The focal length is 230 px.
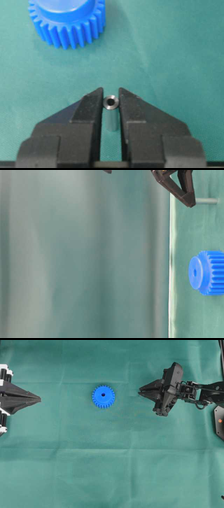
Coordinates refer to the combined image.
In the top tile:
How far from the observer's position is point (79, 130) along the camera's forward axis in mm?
88

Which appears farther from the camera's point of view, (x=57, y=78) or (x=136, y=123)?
(x=57, y=78)

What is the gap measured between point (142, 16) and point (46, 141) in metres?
0.219

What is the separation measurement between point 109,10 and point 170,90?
4.82 inches

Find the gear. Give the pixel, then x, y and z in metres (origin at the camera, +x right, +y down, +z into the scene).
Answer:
(67, 21), at (-0.042, -0.064, 0.220)

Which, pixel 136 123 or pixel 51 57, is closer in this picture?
pixel 136 123

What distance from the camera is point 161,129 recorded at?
91mm

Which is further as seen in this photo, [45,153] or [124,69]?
[124,69]

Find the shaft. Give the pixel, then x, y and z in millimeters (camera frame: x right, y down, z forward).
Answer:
(111, 117), at (1, 21, 162)

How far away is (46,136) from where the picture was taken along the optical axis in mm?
82

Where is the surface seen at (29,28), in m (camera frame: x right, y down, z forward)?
(-0.092, -0.067, 0.258)

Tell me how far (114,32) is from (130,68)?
0.050m

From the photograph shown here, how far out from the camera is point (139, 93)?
218 mm

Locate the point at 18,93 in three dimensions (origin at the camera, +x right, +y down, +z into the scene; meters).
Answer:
(-0.089, 0.006, 0.220)

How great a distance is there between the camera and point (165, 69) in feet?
0.756

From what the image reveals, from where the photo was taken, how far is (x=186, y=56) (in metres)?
0.237

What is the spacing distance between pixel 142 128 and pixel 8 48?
0.205 meters

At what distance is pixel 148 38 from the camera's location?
0.249 m

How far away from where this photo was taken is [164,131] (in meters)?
0.089
